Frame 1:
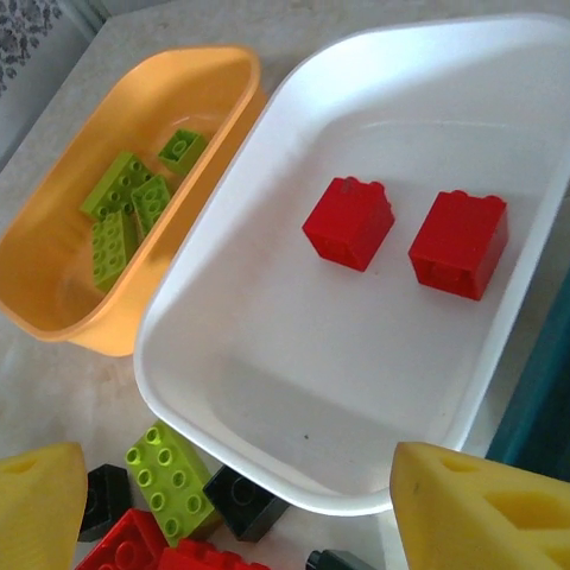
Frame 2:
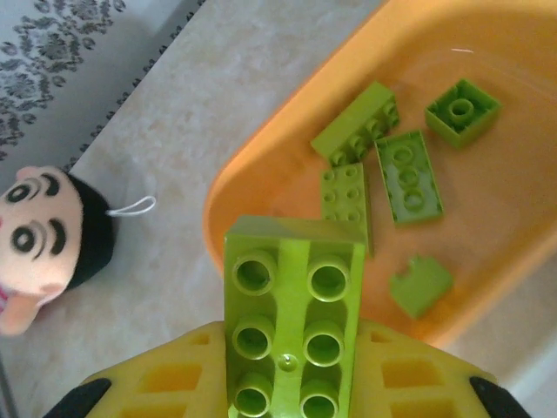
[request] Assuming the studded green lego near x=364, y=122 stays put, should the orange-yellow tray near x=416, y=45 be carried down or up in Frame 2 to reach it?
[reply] down
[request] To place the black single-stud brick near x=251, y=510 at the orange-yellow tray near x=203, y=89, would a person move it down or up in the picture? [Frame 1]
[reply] up
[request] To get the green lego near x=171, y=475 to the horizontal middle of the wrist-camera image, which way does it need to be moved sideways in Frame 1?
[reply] right
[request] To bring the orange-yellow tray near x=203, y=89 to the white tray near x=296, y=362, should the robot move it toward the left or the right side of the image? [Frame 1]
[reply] right
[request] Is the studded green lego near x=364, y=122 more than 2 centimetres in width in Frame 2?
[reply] yes
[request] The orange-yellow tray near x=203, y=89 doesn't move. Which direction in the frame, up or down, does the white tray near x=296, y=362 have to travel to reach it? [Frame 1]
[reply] up
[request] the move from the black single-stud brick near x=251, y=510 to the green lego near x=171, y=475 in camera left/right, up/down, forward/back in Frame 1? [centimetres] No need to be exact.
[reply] left: 4 / up: 0 / forward: 3
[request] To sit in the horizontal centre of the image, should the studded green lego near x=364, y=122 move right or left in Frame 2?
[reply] left
